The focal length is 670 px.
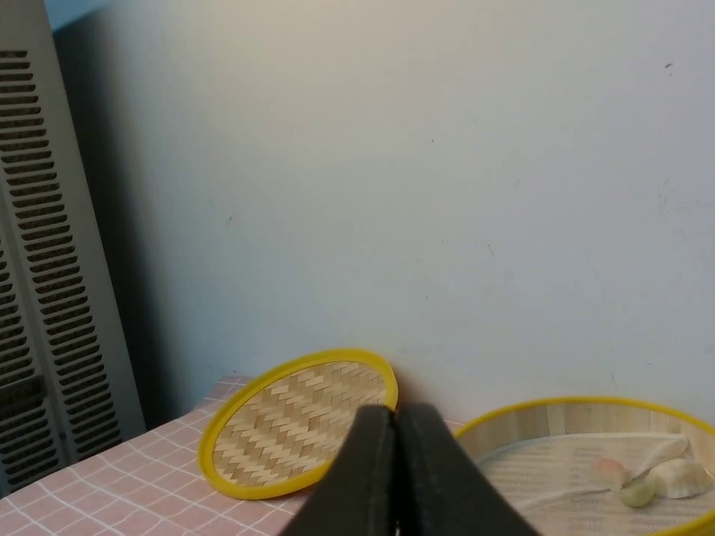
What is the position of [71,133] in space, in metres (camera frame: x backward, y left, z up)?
(-1.080, 0.447, 0.211)

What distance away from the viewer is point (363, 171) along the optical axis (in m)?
0.831

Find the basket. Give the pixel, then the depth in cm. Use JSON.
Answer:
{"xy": [627, 412], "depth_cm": 66.8}

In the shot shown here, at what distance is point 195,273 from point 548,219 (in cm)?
65.7

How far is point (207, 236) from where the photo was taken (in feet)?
3.578

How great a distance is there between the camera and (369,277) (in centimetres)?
87.5

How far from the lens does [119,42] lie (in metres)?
1.098

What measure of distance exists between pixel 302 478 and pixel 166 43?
0.676 meters

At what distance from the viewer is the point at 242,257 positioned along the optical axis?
104.5cm

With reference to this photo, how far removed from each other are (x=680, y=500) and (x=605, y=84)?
367 mm

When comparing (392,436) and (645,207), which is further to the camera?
(645,207)

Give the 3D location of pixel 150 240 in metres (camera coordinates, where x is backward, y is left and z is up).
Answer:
(-1.208, 0.365, 0.048)

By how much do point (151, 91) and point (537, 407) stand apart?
2.501ft

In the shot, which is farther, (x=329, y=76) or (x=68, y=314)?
(x=68, y=314)

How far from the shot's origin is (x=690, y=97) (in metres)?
0.565

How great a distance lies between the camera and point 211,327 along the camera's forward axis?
116.0 cm

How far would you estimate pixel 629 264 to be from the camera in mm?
639

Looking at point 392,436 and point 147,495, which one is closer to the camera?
point 392,436
